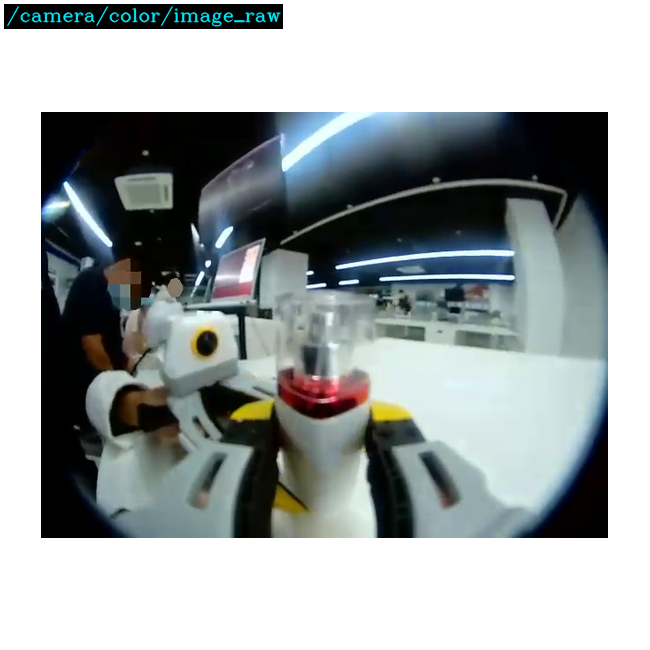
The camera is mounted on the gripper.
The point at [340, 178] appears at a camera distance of 7 feet.
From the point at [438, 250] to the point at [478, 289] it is 5 feet.
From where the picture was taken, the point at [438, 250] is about 13 feet away.
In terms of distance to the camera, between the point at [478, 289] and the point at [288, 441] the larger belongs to the point at [478, 289].
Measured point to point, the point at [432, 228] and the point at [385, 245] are 5 feet apart.
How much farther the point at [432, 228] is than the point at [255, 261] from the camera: 8 feet.
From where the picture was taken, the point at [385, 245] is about 14 feet away.
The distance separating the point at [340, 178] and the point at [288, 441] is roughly 10 feet.
